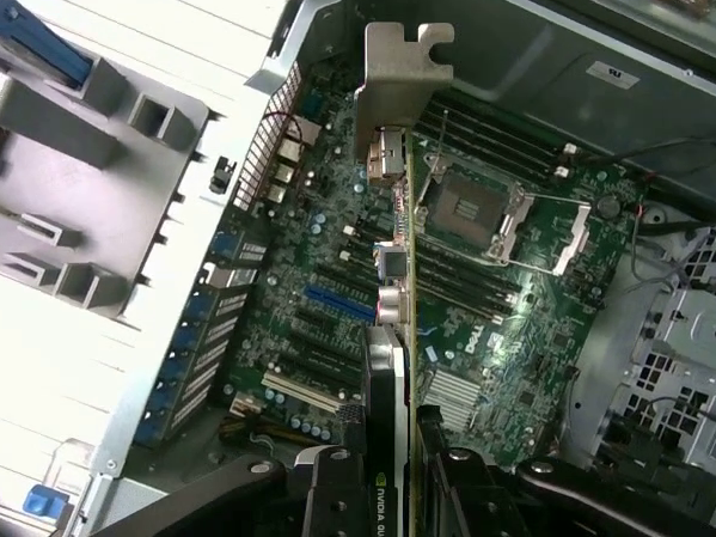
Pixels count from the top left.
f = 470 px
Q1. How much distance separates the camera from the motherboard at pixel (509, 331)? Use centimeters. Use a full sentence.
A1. From where the picture was taken, the motherboard at pixel (509, 331) is about 40.8cm away.

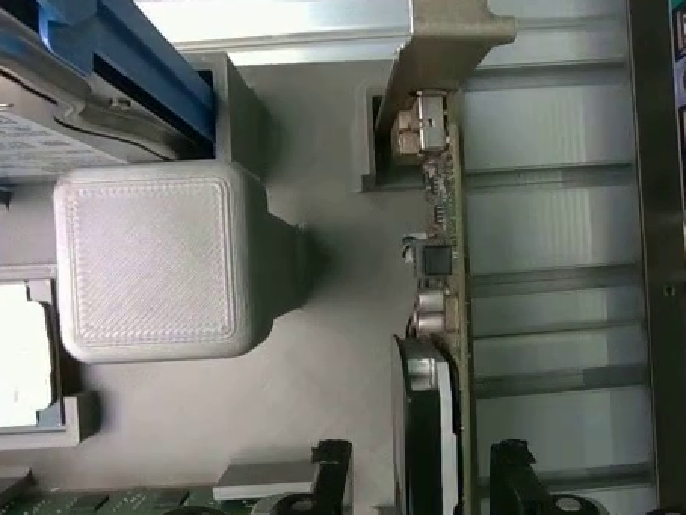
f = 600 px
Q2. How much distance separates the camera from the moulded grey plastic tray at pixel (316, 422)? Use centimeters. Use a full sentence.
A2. From where the picture was taken, the moulded grey plastic tray at pixel (316, 422) is about 22.7cm away.

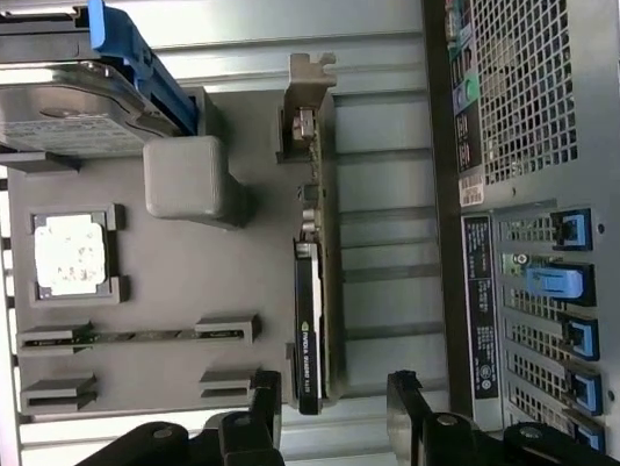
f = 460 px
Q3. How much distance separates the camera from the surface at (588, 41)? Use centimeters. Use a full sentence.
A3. From where the picture was taken, the surface at (588, 41) is about 16.0cm away.

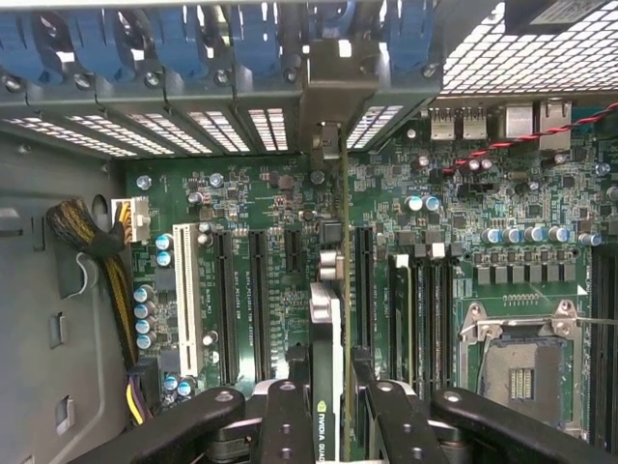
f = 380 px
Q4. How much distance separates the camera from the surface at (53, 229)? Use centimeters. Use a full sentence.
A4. From where the picture was taken, the surface at (53, 229) is about 15.1cm away.

